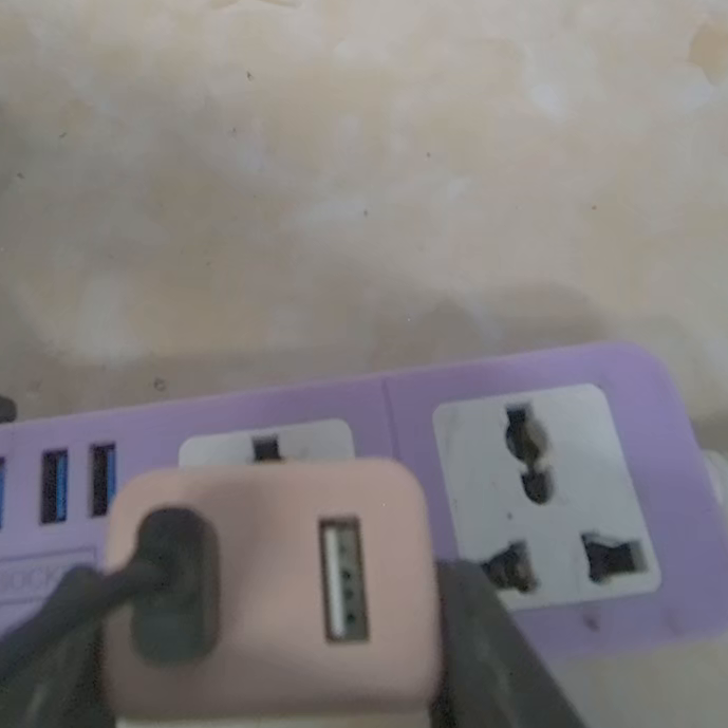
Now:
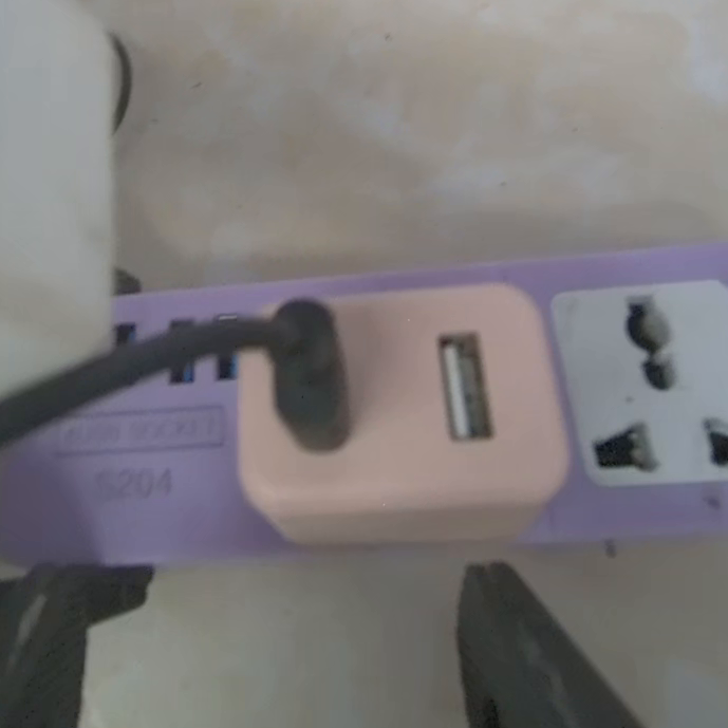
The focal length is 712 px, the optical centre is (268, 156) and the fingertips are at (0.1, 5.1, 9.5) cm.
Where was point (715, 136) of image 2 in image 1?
[553, 152]
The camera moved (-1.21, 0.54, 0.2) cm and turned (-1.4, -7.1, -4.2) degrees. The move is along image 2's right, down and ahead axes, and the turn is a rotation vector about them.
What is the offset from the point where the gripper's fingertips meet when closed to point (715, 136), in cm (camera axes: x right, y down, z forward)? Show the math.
In image 1: (553, 152)
Lens distortion: small
Corrected for the turn = (553, 152) rotated by (1.4, 7.1, 4.2) degrees = (661, 159)
Shift in x = 661 - 715 = -54 px
Pixels from centre = 661 - 268 = 393 px
Depth = (focal length * move right - pixels from centre * move ahead) / shift = (712 * (-1.21) - 393 * 0.2) / (-54) = (-861.52 - 78.6) / (-54) = -940.12 / (-54) = 17.4 cm
Right of the camera = (x - centre x) * depth / focal length = (715 - 268) * 17.4 / 712 = 10.9 cm
Down from the camera = (y - centre y) * depth / focal length = (136 - 156) * 17.4 / 712 = -0.5 cm
Offset = (right, down, depth) - fingertips = (10.9, -0.5, 17.4) - (0.1, 5.1, 9.5) = (10.8, -5.6, 7.9) cm
Between the fingers? no
